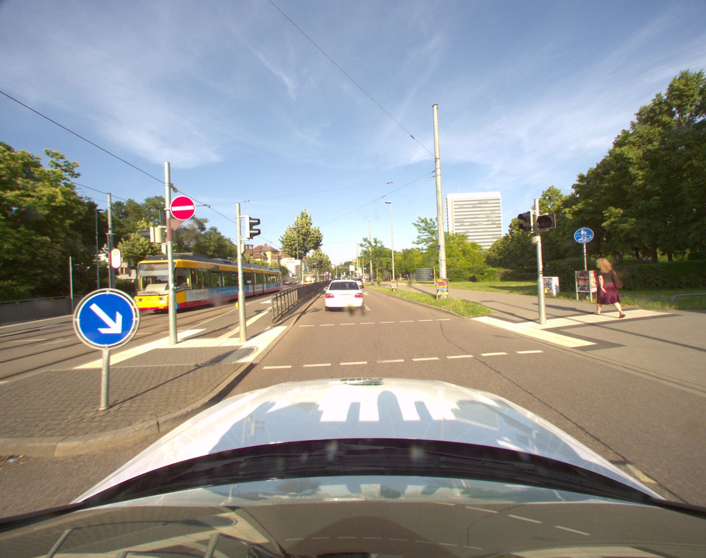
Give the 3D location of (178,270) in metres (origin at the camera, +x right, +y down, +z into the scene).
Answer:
(-9.90, -0.36, 14.61)

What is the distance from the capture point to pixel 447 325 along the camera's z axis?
8025 millimetres

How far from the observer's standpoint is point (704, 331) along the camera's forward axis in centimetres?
534

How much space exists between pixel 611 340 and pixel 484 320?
3406 millimetres

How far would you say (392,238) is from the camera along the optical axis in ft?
84.6

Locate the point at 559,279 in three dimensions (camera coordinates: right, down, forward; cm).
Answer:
(1165, 14, 1529)

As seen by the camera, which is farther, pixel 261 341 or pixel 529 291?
pixel 529 291

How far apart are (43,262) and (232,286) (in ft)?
44.3

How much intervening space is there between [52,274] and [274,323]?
77.5 feet

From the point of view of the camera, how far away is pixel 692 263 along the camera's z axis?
13.3 m

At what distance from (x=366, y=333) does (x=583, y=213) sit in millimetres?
24238

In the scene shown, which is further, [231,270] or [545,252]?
[545,252]

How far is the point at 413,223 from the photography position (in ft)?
111

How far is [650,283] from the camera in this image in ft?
46.2

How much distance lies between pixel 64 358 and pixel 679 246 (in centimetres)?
2729

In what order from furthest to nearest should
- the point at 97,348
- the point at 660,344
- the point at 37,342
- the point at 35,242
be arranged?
the point at 35,242 → the point at 37,342 → the point at 97,348 → the point at 660,344

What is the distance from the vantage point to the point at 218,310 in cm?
1534

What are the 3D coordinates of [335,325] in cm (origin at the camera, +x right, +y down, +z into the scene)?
(-73, 157, 877)

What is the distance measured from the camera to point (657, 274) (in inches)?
545

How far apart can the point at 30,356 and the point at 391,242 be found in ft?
75.6

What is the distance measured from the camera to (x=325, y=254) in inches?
1607

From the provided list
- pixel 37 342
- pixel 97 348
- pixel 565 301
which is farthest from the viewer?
pixel 565 301

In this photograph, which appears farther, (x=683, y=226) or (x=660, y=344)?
(x=683, y=226)
